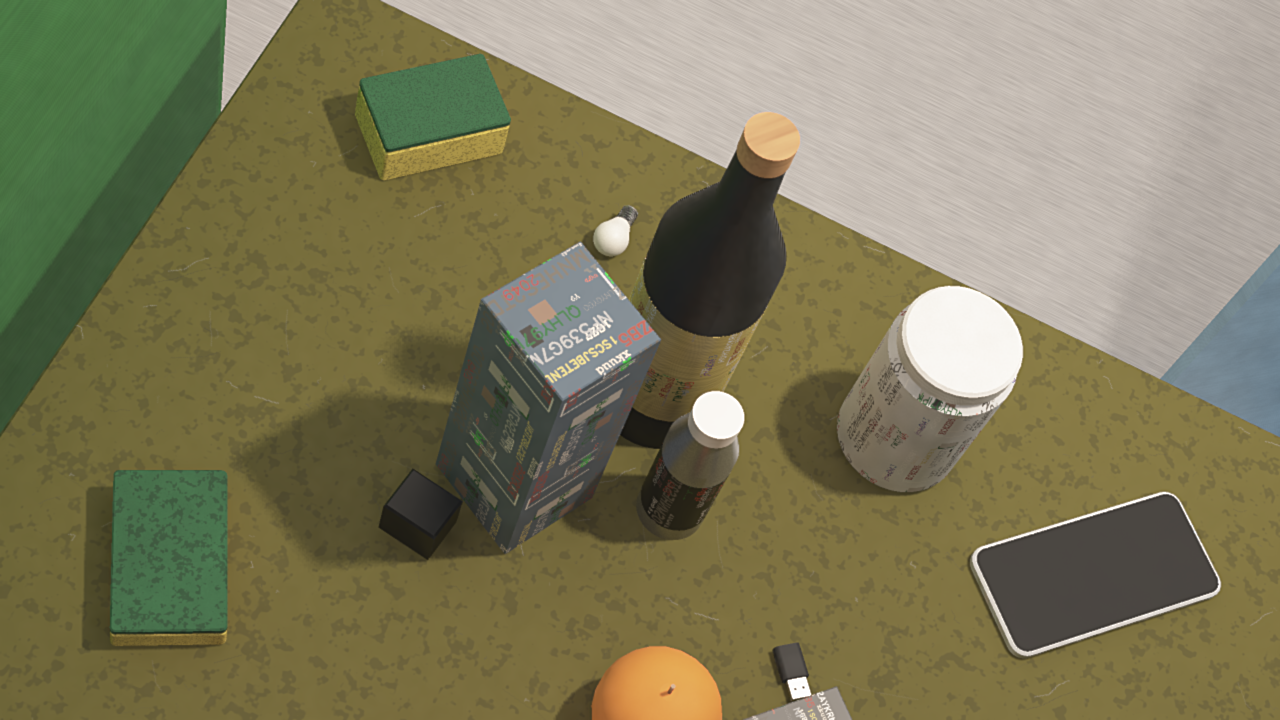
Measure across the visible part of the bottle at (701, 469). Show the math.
Real span ≈ 4.1 cm
Edges: (660, 449), (724, 481)
Span in the image = sqrt((724 - 660)^2 + (481 - 449)^2) = 72 px
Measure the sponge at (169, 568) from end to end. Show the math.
Real span ≈ 10.4 cm
Edges: (169, 470), (169, 644)
Span in the image = 644 - 470 = 174 px
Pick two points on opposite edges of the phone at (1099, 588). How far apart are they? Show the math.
Real span ≈ 7.5 cm
Edges: (1077, 518), (1113, 629)
Span in the image = sqrt((1113 - 1077)^2 + (629 - 518)^2) = 117 px
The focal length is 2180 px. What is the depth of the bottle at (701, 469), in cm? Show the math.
Distance from the camera = focal length * real span / span in the image = 2180 * 4.1 / 72 = 124.1 cm
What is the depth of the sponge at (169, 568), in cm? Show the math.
Distance from the camera = focal length * real span / span in the image = 2180 * 10.4 / 174 = 130.3 cm
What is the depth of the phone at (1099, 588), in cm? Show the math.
Distance from the camera = focal length * real span / span in the image = 2180 * 7.5 / 117 = 139.7 cm
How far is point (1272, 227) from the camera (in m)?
2.633
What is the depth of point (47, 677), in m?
1.234
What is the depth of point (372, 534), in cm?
131.3
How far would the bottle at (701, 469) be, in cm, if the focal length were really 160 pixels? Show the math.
Distance from the camera = focal length * real span / span in the image = 160 * 4.1 / 72 = 9.1 cm
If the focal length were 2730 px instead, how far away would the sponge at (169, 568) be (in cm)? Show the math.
Distance from the camera = focal length * real span / span in the image = 2730 * 10.4 / 174 = 163.2 cm
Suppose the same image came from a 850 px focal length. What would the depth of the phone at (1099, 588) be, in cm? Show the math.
Distance from the camera = focal length * real span / span in the image = 850 * 7.5 / 117 = 54.5 cm
